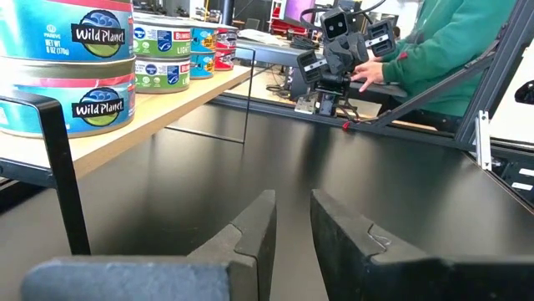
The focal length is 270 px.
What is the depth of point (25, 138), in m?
0.160
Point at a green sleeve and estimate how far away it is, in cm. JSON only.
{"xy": [460, 41], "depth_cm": 71.6}
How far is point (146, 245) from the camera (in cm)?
29.8
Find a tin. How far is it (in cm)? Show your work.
Location: (162, 74)
Edge pixels: (162, 59), (162, 93)
Size in pixels = 93 - 59 = 34 px
Physical size: about 3.2 cm
Distance from the camera = focal length * physical size / size in pixels = 270 * 3.2 / 34 = 25.4 cm
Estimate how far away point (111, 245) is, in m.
0.291
